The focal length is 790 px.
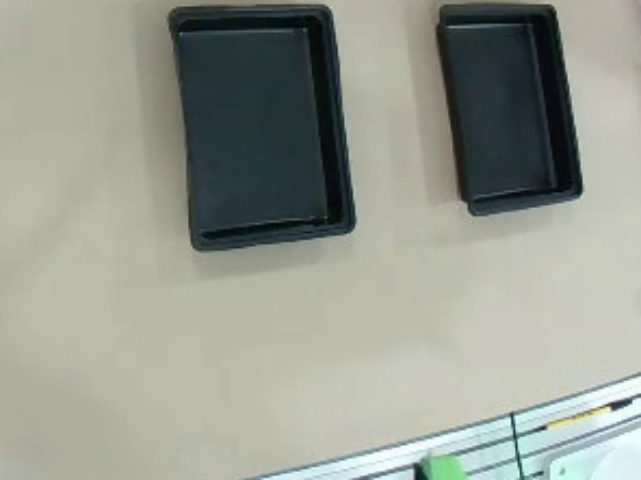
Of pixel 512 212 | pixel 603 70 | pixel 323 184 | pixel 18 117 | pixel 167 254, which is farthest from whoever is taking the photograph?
pixel 603 70

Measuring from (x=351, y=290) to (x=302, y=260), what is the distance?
54 mm

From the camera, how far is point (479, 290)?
2.384 feet

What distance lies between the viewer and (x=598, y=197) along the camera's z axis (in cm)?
78.5

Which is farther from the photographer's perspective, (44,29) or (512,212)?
(512,212)

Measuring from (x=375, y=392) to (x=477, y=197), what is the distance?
0.645ft

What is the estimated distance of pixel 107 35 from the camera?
1.911 feet

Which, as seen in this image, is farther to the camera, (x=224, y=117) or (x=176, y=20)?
(x=224, y=117)

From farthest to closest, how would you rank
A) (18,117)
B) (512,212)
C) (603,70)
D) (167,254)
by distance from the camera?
1. (603,70)
2. (512,212)
3. (167,254)
4. (18,117)

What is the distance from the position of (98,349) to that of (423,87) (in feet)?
1.198

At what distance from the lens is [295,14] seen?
0.619 m

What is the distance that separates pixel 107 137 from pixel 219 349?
0.193 m

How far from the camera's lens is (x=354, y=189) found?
0.672 m

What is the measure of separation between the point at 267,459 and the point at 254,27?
0.364 meters

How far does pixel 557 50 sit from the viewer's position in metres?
0.727

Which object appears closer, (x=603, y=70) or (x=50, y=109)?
(x=50, y=109)

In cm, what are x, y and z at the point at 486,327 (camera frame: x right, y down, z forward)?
(15.9, 8.3, 73.1)

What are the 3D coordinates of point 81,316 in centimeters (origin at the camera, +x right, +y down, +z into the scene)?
(-18.4, 6.0, 58.1)

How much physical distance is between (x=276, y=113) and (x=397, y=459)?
42.9cm

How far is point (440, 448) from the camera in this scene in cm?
87.2

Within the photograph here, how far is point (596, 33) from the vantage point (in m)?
0.782

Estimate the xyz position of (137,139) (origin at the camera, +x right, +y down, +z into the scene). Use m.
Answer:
(-0.142, -0.079, 0.595)

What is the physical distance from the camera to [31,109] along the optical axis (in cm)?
56.1
